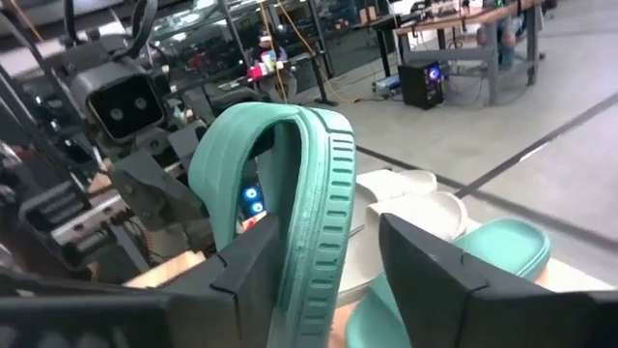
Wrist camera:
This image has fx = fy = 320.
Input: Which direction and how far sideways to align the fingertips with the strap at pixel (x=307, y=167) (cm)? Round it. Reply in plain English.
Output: The arm's lateral step to align the jaws with the strap at pixel (x=307, y=167) is 1 cm left.
